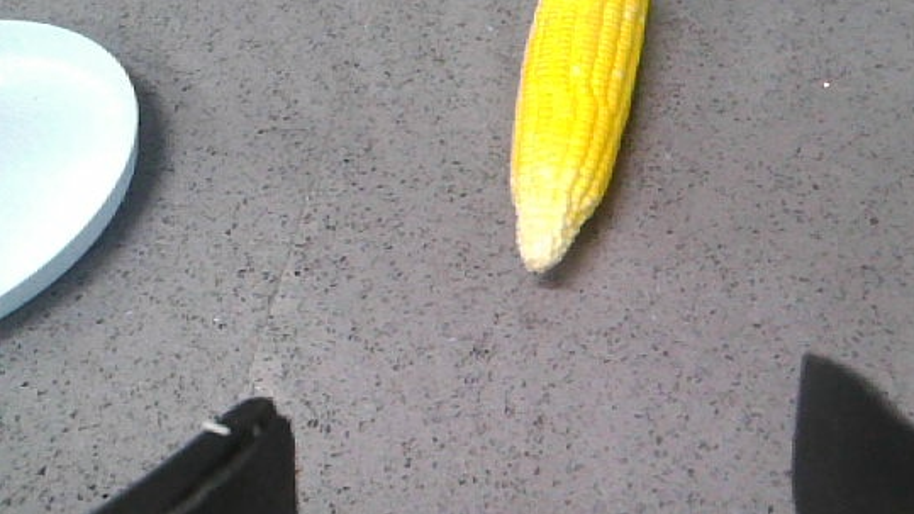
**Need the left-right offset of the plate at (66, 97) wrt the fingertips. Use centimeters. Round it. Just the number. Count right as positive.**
-22

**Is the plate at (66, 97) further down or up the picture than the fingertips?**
up

